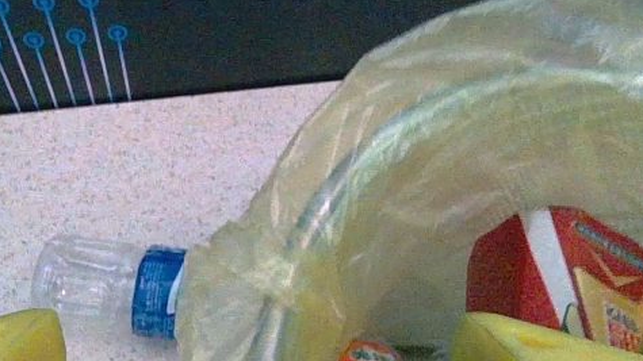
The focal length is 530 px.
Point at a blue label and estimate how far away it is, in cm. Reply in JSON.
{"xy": [160, 271], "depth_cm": 36.6}
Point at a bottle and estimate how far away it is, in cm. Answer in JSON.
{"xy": [121, 284], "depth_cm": 36.5}
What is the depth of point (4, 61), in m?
0.479
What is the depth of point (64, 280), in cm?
36.5
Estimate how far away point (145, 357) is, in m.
0.389
